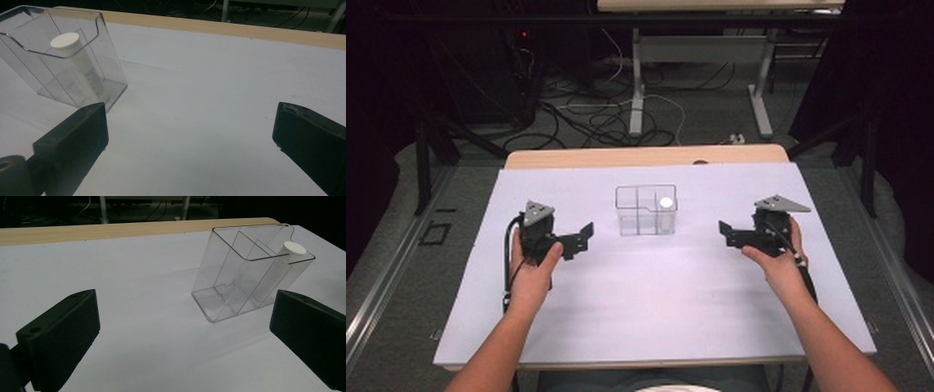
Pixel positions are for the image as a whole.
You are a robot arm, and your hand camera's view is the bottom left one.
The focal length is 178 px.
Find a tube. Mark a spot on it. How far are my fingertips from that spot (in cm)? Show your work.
Where the fingertips would meet: at (188, 297), depth ≈ 11.2 cm
Tube: at (281, 265), depth ≈ 19.3 cm
Ahead = object depth - fingertip depth = 19.3 - 11.2 = 8.1 cm
Right of the fingertips ≈ 11.0 cm
Down from the fingertips ≈ -3.3 cm
Distance = √(ahead² + right² + down²) = √(8.1² + 11.0² + (-3.3)²) = 14.1 cm
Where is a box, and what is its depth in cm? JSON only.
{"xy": [228, 290], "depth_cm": 19.2}
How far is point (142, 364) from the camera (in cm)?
18.3
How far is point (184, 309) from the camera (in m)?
0.243
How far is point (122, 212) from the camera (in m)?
1.760
